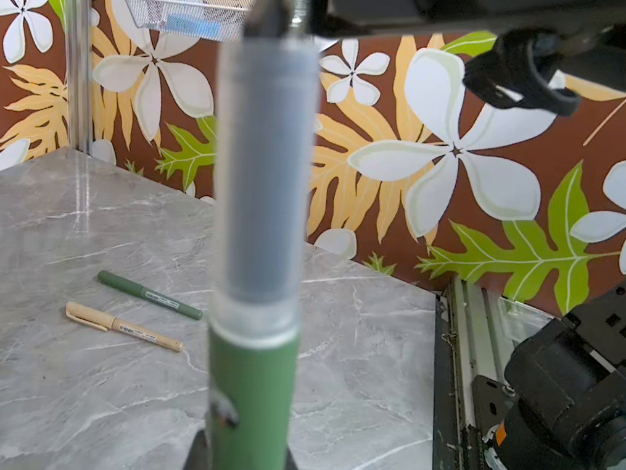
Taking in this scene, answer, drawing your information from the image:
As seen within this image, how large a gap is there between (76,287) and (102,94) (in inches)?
17.16

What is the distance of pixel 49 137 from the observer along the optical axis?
27.49 inches

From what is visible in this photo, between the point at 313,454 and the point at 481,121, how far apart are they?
0.454 meters

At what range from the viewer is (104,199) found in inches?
24.49

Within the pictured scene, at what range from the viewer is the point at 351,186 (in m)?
0.691

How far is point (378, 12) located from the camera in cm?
9.0

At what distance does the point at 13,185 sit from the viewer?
1.906 ft

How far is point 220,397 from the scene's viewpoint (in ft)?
0.177

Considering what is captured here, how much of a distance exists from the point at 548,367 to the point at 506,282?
33.9cm

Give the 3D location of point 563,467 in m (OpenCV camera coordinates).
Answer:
(0.197, 0.177, 0.388)

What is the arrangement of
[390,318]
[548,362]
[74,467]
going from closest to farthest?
[74,467] < [548,362] < [390,318]

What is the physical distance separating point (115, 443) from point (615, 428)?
383mm

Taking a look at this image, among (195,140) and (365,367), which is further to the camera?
(195,140)

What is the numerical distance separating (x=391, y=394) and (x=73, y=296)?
37.3cm

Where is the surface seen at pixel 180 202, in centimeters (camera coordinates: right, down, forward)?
(-22.9, -5.2, 67.7)

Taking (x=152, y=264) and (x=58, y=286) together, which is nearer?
(x=58, y=286)

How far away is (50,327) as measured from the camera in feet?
1.315

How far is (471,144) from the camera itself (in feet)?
2.045

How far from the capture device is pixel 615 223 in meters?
0.624

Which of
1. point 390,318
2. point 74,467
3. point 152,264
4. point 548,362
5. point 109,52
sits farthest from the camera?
point 109,52

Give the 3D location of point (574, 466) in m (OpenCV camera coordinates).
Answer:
(0.204, 0.174, 0.385)

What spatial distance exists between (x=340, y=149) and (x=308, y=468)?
43.3 cm

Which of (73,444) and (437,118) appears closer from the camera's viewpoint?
(73,444)
